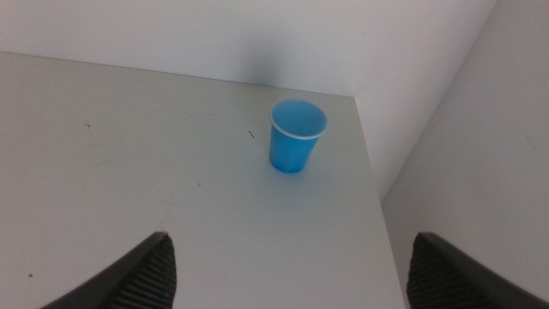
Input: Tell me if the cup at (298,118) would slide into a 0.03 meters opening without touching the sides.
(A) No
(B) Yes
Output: A
